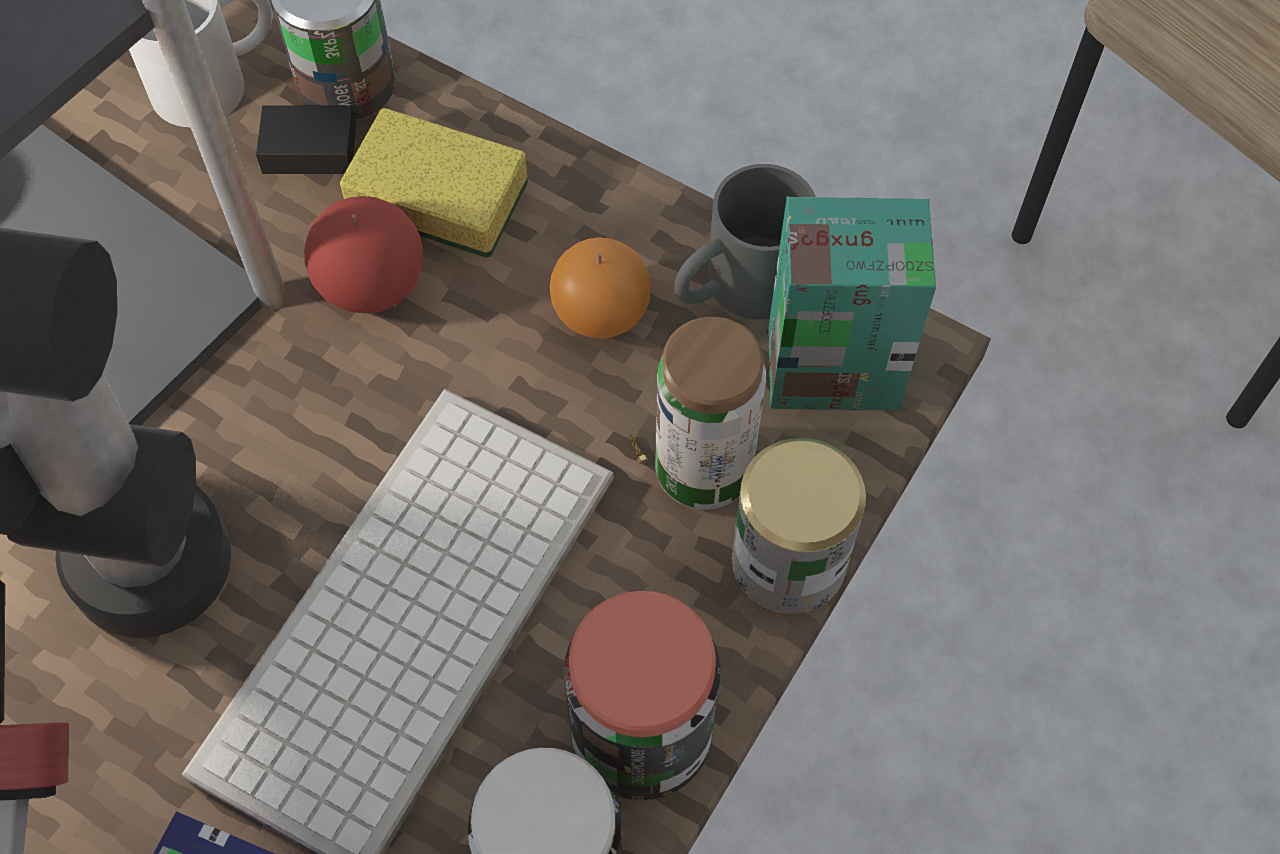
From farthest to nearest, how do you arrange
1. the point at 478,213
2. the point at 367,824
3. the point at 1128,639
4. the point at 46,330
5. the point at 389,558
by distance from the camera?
1. the point at 1128,639
2. the point at 478,213
3. the point at 389,558
4. the point at 367,824
5. the point at 46,330

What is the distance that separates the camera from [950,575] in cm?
207.4

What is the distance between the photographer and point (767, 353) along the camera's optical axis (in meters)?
1.15

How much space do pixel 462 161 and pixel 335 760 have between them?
1.415 ft

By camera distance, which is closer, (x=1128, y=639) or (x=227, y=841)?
(x=227, y=841)

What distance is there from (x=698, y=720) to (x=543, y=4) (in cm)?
177.8

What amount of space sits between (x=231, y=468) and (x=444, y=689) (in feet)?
0.72

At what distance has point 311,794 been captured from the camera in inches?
39.20

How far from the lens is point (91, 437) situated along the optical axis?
2.905 feet

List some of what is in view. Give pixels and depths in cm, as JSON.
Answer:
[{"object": "jar", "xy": [708, 411], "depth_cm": 97.3}]

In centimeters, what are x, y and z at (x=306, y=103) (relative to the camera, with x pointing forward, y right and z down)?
(123.3, -24.7, -23.9)

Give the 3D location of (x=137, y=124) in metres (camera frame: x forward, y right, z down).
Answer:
(1.239, -0.373, -0.225)

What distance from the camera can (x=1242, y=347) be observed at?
87.57 inches

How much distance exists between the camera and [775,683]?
104.3 centimetres

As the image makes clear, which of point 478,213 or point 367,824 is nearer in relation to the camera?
point 367,824

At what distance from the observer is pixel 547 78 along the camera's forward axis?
7.964 ft

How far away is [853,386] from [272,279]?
0.40 m

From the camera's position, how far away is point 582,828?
2.909 feet
